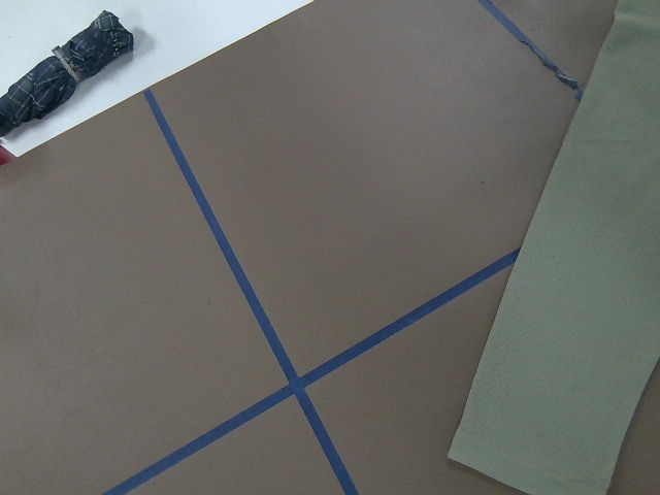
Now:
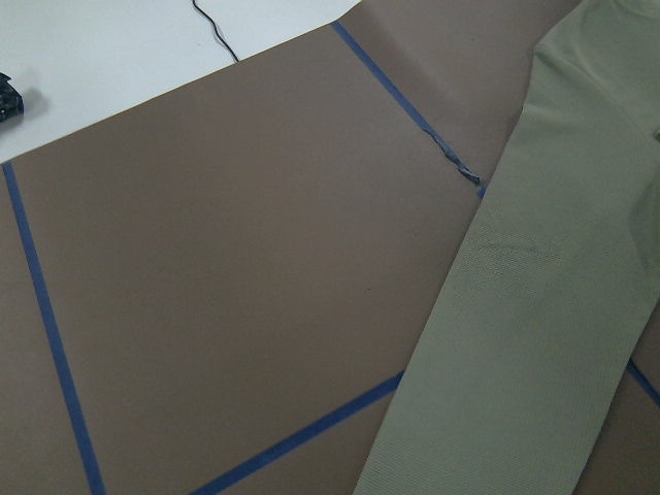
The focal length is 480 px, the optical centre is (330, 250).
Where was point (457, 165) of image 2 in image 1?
[554, 72]
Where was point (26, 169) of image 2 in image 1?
[164, 95]
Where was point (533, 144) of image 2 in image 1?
[625, 49]
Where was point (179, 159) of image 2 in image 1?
[300, 79]
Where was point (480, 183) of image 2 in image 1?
[577, 86]
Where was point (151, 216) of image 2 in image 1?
[282, 130]
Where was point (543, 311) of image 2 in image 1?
[641, 195]
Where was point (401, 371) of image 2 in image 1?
[517, 249]
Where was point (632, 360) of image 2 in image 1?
out of view
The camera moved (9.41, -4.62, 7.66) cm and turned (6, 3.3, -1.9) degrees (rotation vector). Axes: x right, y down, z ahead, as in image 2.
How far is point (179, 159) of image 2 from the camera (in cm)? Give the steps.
Same point in image 1: (300, 79)
Lens distortion: small
Corrected for the turn = (300, 79) rotated by (-6, -3.3, 1.9) degrees = (278, 132)
Parallax in x = 278 - 179 = 99 px
Pixels from centre = 278 - 330 = -52 px
Depth = (focal length × move right - pixels from centre × move ahead) / parallax = (480 × 9.41 - (-52) × 7.66) / 99 = (4516.8 - (-398.32)) / 99 = 4915.12 / 99 = 49.6 cm
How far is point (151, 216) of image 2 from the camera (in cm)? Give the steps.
Same point in image 1: (282, 130)
Lens distortion: small
Corrected for the turn = (282, 130) rotated by (-6, -3.3, 1.9) degrees = (258, 180)
Parallax in x = 258 - 151 = 107 px
Pixels from centre = 258 - 330 = -72 px
Depth = (focal length × move right - pixels from centre × move ahead) / parallax = (480 × 9.41 - (-72) × 7.66) / 107 = (4516.8 - (-551.52)) / 107 = 5068.32 / 107 = 47.4 cm
